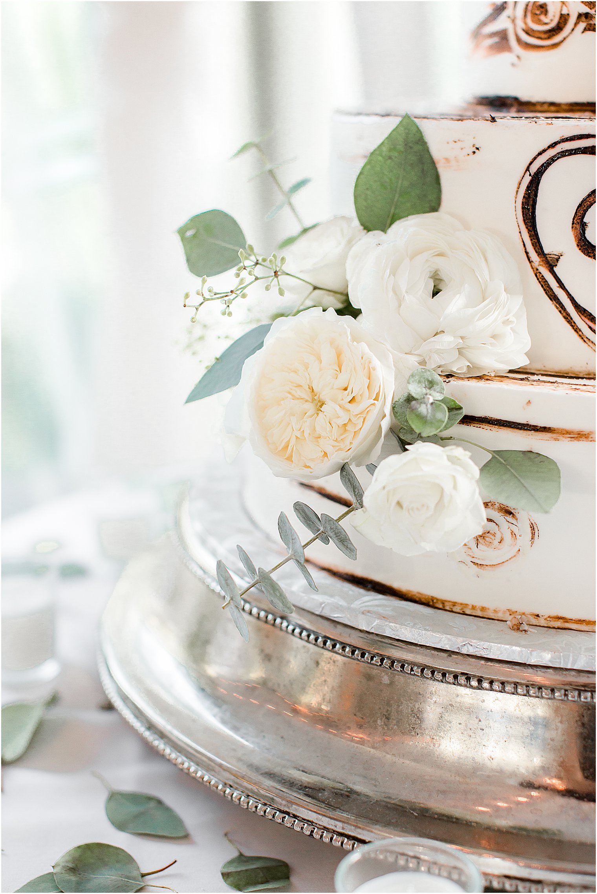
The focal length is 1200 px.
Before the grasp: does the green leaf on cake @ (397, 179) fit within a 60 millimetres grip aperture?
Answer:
Yes
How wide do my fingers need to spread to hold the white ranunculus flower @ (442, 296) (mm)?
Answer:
About 75 millimetres, judging by the image.
